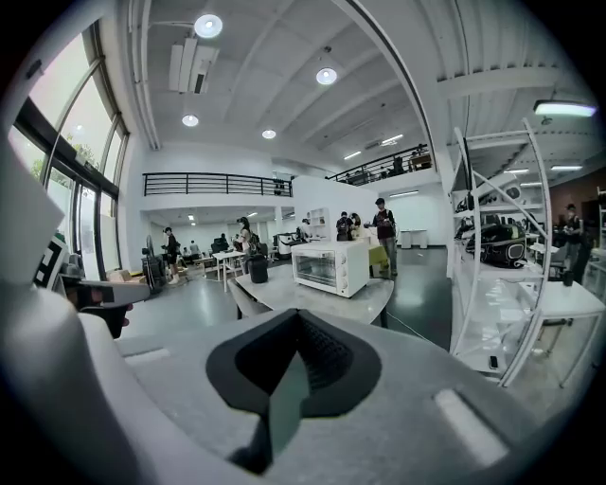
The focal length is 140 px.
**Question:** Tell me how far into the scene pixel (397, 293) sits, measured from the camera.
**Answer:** 2.08 metres

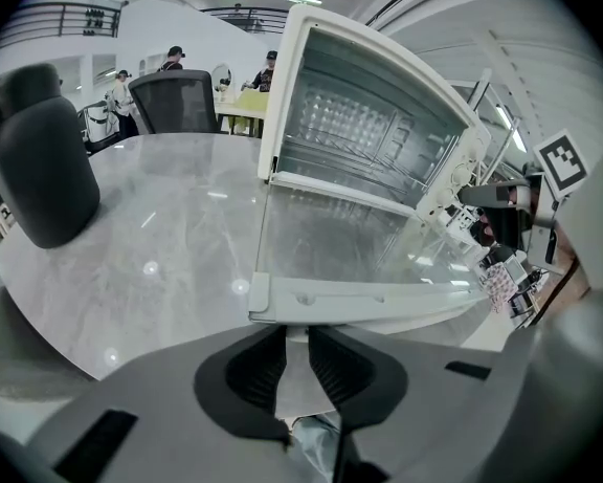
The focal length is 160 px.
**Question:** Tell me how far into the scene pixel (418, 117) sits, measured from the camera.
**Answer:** 0.29 metres

